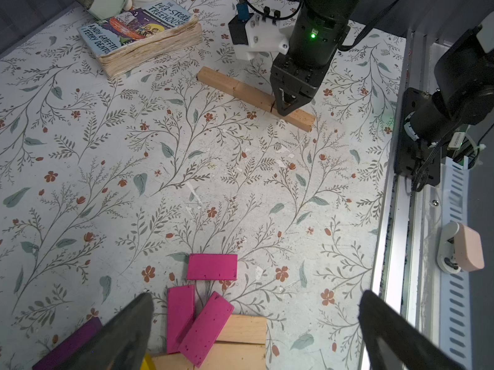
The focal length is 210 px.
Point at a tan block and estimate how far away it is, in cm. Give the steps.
Location: (245, 329)
Opposite edges: (223, 327), (266, 331)
Span in pixels = sqrt((266 - 223)^2 + (331 - 327)^2) = 43 px
Real span ≈ 4.8 cm
Depth = focal length * real span / span in pixels = 210 * 4.8 / 43 = 23.4 cm
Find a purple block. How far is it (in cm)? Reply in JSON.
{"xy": [59, 355], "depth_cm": 21.2}
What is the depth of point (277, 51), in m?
0.275
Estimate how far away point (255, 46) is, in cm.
28.0
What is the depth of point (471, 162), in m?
0.367
